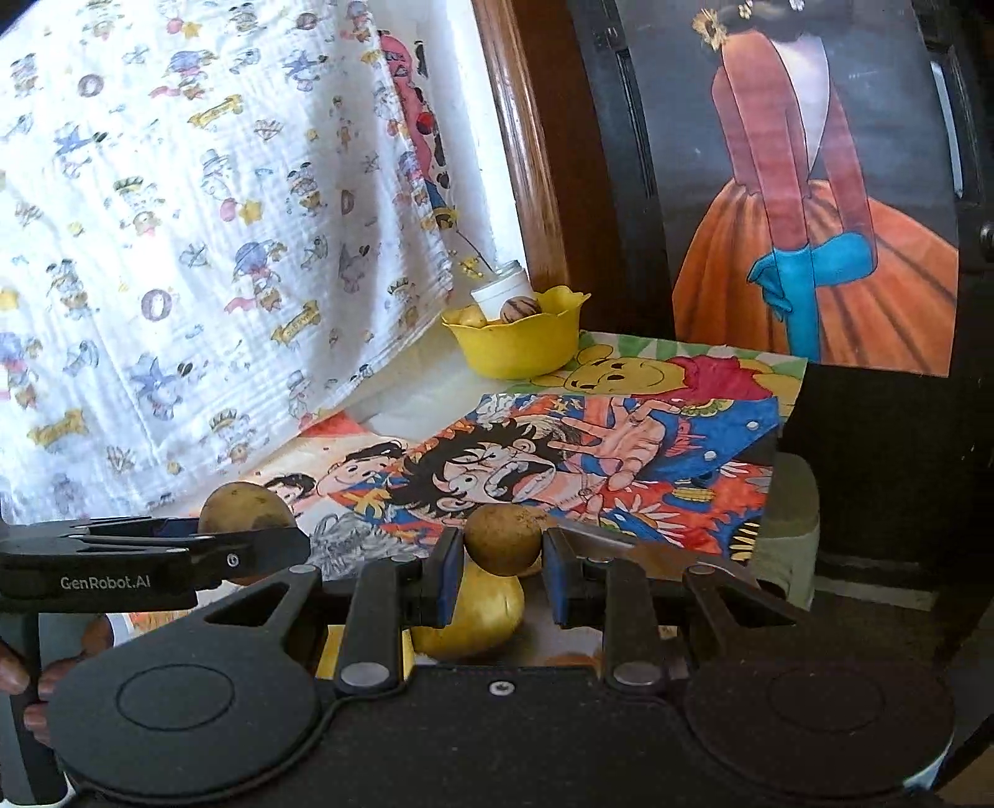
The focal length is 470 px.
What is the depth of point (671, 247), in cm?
80.9
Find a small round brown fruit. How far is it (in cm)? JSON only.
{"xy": [502, 539], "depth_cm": 13.5}
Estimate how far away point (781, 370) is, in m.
0.526
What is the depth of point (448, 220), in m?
0.680
